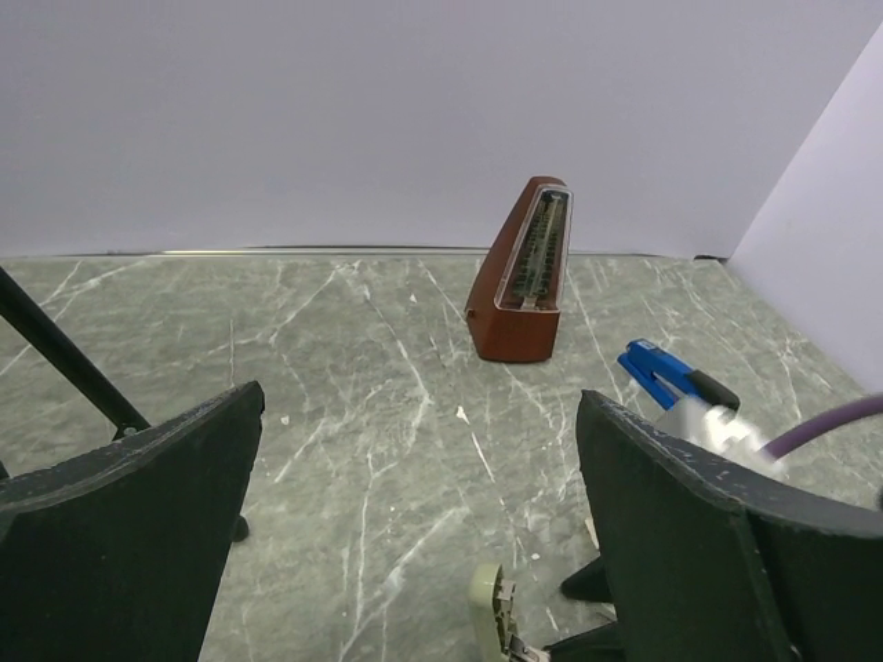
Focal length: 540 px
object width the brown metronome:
9.6 cm
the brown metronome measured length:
20.5 cm
